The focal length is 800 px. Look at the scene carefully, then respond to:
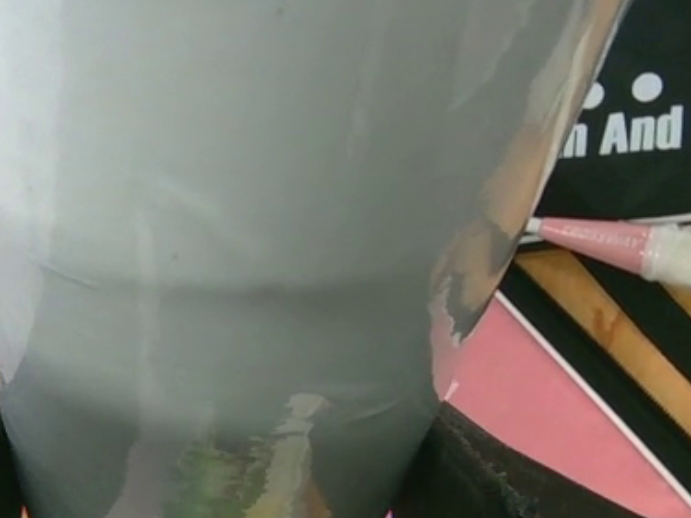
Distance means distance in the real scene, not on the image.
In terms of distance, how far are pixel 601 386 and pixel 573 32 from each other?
294mm

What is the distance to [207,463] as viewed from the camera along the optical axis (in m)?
0.091

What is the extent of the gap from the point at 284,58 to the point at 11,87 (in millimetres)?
23

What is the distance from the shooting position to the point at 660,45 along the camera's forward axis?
0.381m

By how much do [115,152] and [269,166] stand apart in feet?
0.043

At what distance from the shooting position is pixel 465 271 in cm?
8.5

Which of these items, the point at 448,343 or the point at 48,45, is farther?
the point at 448,343

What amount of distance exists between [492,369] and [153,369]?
291 mm

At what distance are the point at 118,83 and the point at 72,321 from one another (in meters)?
0.029

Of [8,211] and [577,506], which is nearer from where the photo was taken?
[8,211]

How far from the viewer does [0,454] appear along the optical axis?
11.0cm

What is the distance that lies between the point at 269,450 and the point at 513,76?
0.048m

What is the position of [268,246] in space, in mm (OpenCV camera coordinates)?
(-7, -1, 71)

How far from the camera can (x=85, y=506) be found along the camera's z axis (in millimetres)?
102

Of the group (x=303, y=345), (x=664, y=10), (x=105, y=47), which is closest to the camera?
(x=105, y=47)

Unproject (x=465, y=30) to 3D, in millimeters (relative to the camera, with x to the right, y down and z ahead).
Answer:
(9, -17, 64)

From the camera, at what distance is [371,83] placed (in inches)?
2.50

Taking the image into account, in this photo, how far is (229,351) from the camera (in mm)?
79

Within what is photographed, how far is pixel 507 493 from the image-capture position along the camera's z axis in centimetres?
9.5

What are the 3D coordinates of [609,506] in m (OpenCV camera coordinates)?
(0.029, 0.028, 0.094)

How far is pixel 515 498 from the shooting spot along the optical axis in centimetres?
9.3

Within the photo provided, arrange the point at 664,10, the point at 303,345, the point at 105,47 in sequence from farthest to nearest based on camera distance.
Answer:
1. the point at 664,10
2. the point at 303,345
3. the point at 105,47
